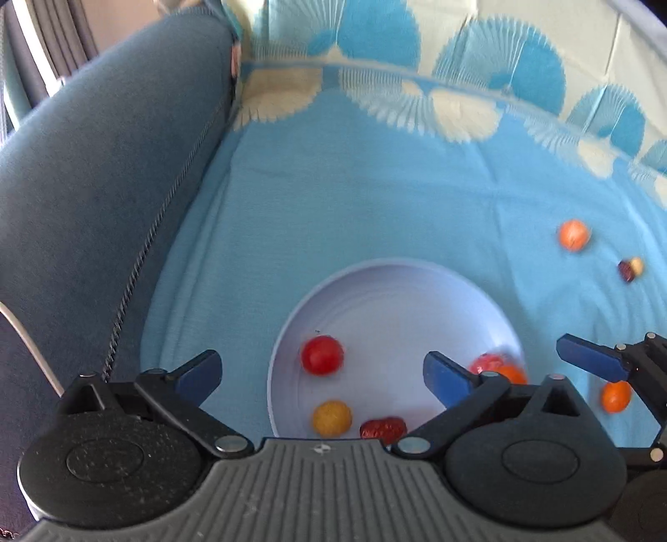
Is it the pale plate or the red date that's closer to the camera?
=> the red date
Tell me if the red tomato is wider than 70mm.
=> no
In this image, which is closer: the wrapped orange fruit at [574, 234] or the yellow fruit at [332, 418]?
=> the yellow fruit
